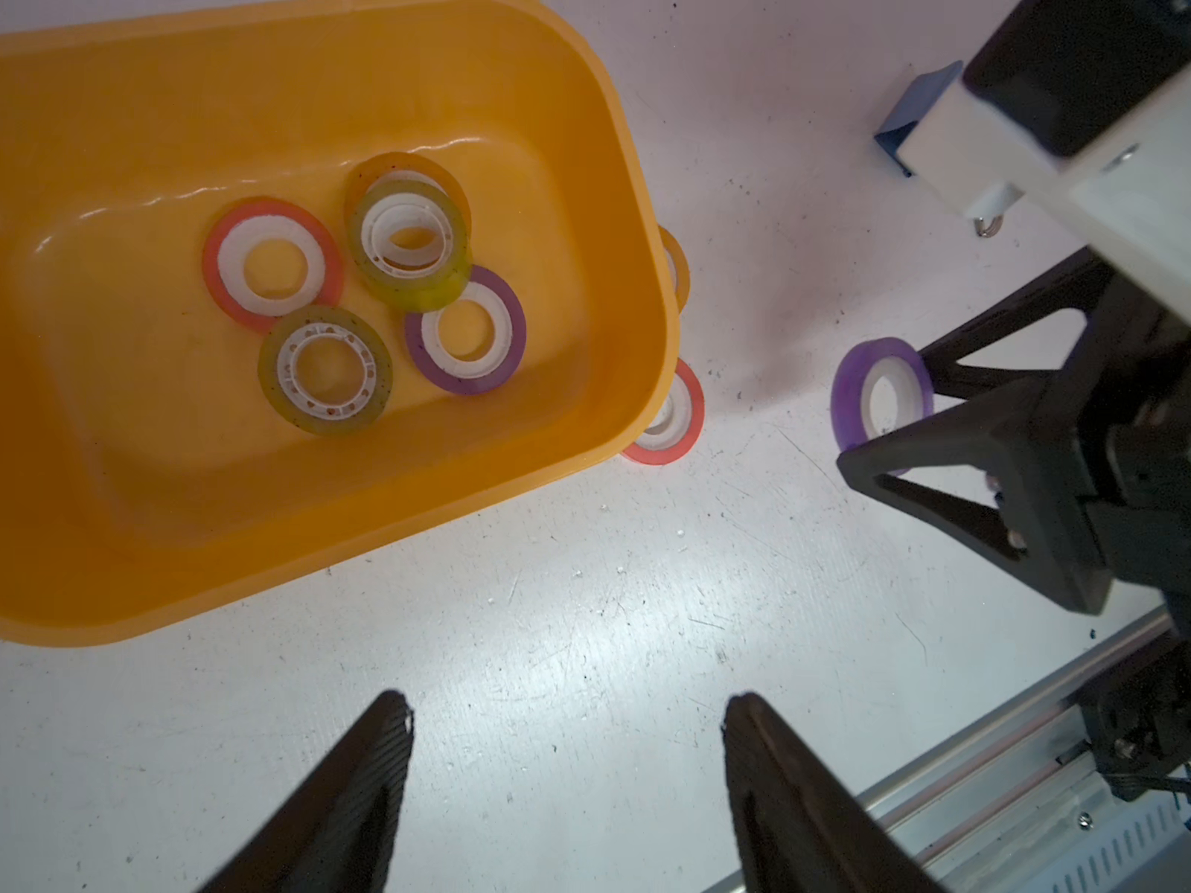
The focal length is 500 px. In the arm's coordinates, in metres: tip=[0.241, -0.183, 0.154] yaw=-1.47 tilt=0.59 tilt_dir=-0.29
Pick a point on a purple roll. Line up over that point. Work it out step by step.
Purple roll: pixel (466, 376)
Where the gripper would land: (488, 577)
Error right in the picture ≈ -0.011 m
Error up in the picture ≈ 0.087 m
Picture right, in the arm's axes = (cos(yaw), sin(yaw)) = (cos(-1.47), sin(-1.47)) = (0.101, -0.995)
Picture up, in the arm's axes = (-sin(yaw), cos(yaw)) = (0.995, 0.101)
Move = error right × picture right + error up × picture up = -0.011 × (0.101, -0.995) + 0.087 × (0.995, 0.101) = (0.085, 0.020) m
New position = tip + move = (0.241, -0.183) + (0.085, 0.020) = (0.326, -0.163) m
Distance to move = √(0.085² + 0.020²) = 0.087 m
Lined up before moving (within 0.02 m)? 0.087 ≥ 0.02, so no
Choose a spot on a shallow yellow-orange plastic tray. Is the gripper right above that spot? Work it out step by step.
Shallow yellow-orange plastic tray: pixel (88, 481)
Where the gripper would land: (488, 577)
Error right in the picture ≈ -0.156 m
Error up in the picture ≈ 0.043 m
Picture right, in the arm's axes = (cos(yaw), sin(yaw)) = (cos(-1.47), sin(-1.47)) = (0.101, -0.995)
Picture up, in the arm's axes = (-sin(yaw), cos(yaw)) = (0.995, 0.101)
Move = error right × picture right + error up × picture up = -0.156 × (0.101, -0.995) + 0.043 × (0.995, 0.101) = (0.027, 0.160) m
New position = tip + move = (0.241, -0.183) + (0.027, 0.160) = (0.268, -0.023) m
Distance to move = √(0.027² + 0.160²) = 0.162 m
Lined up (within 0.02 m)? 0.162 ≥ 0.02, so no
